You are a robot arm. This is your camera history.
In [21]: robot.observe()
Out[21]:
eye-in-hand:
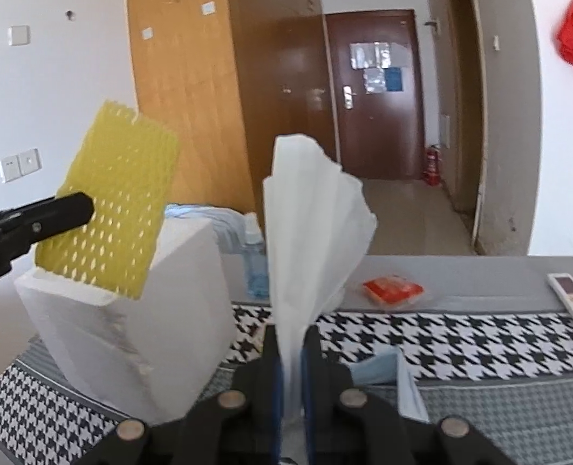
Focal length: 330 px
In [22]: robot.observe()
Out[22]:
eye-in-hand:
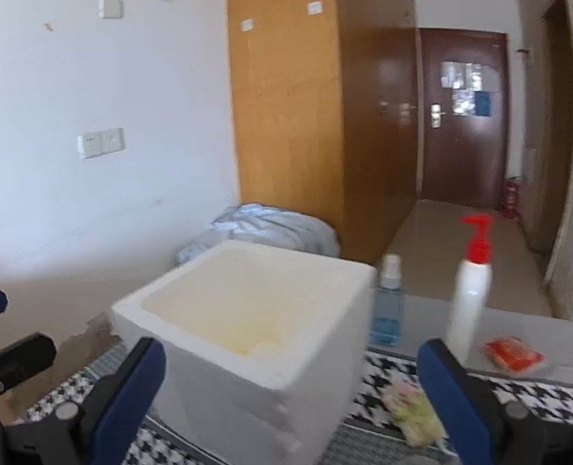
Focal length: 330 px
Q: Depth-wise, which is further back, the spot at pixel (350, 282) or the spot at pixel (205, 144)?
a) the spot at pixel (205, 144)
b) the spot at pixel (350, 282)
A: a) the spot at pixel (205, 144)
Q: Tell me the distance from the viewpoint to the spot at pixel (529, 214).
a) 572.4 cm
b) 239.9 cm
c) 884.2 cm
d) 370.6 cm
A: b) 239.9 cm
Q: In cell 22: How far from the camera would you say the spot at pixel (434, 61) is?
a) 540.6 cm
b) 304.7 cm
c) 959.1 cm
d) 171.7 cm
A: b) 304.7 cm
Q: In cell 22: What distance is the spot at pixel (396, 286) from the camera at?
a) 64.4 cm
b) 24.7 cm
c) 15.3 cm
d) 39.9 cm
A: d) 39.9 cm
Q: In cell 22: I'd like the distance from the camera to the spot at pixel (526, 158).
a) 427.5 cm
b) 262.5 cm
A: b) 262.5 cm
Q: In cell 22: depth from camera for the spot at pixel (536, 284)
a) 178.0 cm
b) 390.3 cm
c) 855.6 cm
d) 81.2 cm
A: a) 178.0 cm
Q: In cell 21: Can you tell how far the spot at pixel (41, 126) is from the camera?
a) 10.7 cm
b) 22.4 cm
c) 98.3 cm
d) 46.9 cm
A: c) 98.3 cm
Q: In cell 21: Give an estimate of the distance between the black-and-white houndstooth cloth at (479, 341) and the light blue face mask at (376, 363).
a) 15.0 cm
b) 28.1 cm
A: a) 15.0 cm
